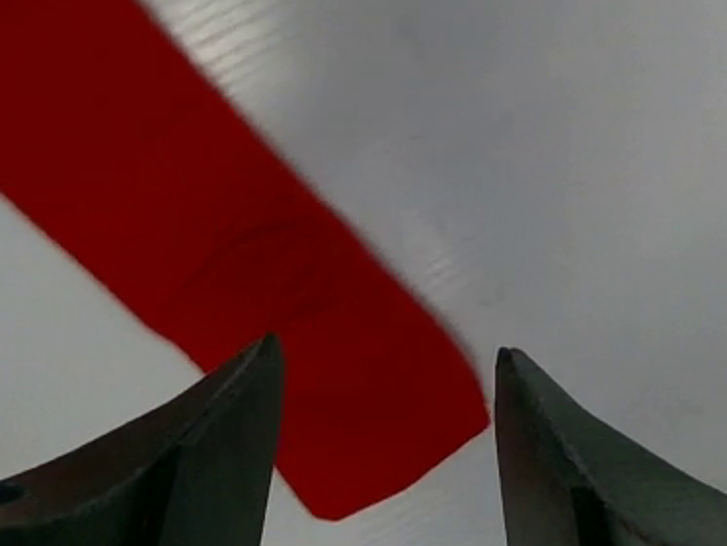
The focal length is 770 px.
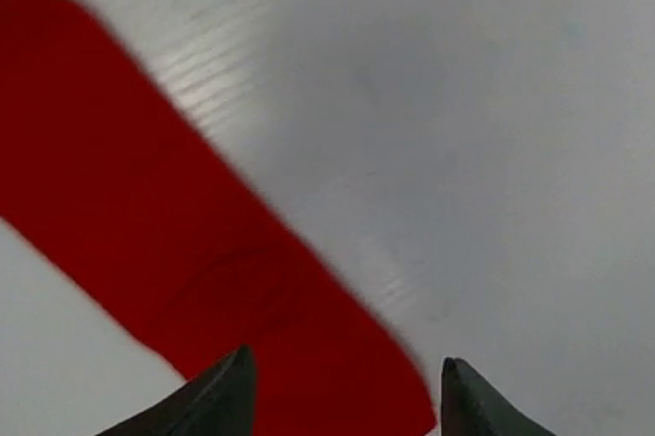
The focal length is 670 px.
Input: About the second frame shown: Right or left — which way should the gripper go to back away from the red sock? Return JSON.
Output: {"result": "right"}
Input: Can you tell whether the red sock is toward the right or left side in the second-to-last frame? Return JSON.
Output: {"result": "left"}
